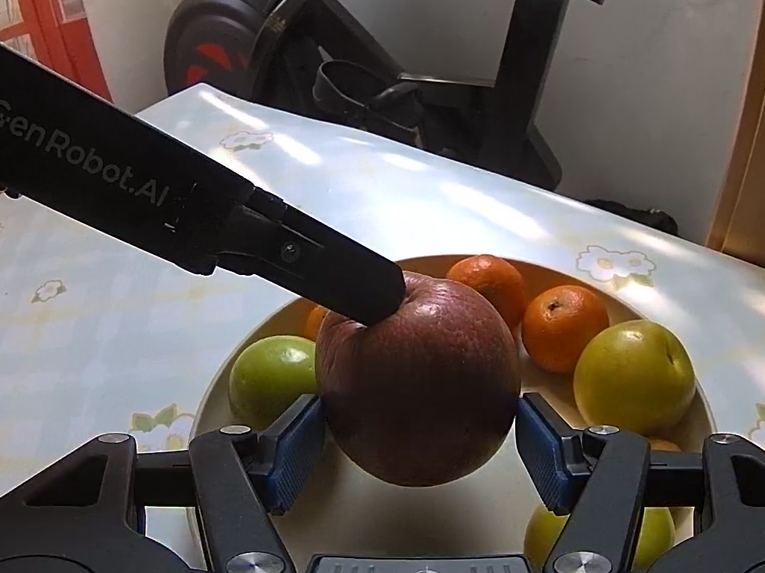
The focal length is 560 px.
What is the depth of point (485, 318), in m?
0.14
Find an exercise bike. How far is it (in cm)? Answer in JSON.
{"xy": [261, 32], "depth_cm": 82.6}
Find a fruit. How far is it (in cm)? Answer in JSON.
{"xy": [418, 392], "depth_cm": 12.4}
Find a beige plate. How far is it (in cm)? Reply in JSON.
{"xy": [344, 513], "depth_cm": 19.3}
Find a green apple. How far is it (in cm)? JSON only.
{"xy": [634, 375], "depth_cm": 18.4}
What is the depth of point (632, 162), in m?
0.97
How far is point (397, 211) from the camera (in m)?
0.35
